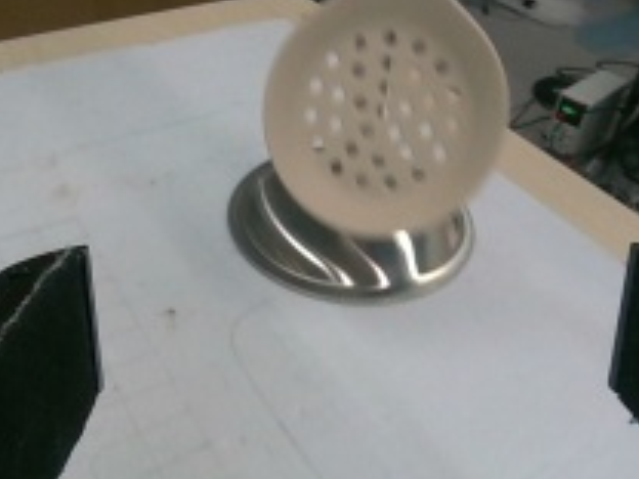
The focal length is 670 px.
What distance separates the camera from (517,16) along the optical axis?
241.9 cm

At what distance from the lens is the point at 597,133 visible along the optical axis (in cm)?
167.5

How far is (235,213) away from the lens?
399 millimetres

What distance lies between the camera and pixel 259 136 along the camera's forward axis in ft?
1.544

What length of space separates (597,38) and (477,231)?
7.221 feet

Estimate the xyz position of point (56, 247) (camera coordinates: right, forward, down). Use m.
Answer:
(-0.148, 0.368, 0.004)

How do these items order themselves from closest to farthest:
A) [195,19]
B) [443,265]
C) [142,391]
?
1. [142,391]
2. [443,265]
3. [195,19]

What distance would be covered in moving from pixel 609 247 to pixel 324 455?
23.1 cm

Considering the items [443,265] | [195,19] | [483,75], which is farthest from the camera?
[195,19]

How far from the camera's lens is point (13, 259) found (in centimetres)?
35.7

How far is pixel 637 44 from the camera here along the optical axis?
231.3cm

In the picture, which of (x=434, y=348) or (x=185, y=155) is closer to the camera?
(x=434, y=348)

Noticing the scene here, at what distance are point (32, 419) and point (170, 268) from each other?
28.7 centimetres

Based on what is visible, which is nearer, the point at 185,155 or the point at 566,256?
the point at 566,256

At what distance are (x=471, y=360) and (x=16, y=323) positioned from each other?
281mm

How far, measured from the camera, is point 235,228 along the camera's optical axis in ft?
1.272

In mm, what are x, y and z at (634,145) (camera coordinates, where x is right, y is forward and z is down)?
(750, 1639, -223)

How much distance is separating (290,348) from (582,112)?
1.491 meters

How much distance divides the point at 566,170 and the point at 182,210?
273 mm

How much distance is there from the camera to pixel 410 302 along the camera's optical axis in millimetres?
356

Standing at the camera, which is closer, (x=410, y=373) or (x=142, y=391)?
(x=142, y=391)

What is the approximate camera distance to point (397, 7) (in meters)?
0.264

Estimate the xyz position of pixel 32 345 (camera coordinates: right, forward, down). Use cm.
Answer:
(-3.5, 7.8, 1.3)
